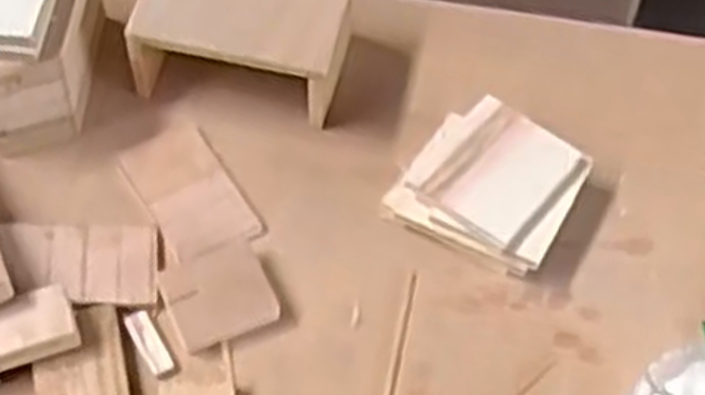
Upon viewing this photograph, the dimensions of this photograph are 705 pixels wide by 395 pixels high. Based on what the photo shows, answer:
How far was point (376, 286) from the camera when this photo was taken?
67.6 centimetres

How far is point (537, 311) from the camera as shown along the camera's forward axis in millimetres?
672

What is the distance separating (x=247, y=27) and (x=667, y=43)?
0.955 feet

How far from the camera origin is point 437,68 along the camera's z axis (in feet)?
2.525

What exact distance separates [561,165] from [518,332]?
0.107 metres

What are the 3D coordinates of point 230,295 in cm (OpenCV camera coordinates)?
(-7.3, 5.9, 66.4)

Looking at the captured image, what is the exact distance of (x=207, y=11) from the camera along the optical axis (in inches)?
27.65

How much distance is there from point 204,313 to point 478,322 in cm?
16.4

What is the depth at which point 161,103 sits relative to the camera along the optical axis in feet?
2.445

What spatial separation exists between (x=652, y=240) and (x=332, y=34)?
0.240 meters

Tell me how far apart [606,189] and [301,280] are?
0.207 metres

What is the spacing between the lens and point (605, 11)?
1046 mm

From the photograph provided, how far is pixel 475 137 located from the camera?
2.292ft

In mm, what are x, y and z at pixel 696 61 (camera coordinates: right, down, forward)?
(233, -92, 772)

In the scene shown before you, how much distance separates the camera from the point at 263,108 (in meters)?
0.743

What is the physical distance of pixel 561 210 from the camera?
0.678 m

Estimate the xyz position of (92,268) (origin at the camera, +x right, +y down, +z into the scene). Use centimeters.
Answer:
(-15.7, 4.3, 66.5)
